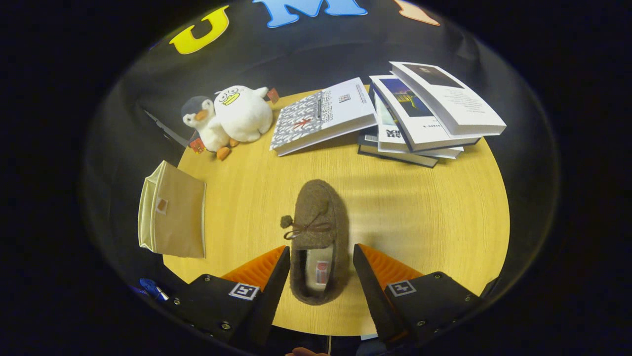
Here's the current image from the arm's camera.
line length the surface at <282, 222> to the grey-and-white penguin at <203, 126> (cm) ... 36.9
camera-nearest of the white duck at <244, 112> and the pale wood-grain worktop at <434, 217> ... pale wood-grain worktop
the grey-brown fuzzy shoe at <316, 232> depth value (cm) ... 21.4
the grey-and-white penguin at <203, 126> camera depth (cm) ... 33.1
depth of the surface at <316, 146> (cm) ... 35.4
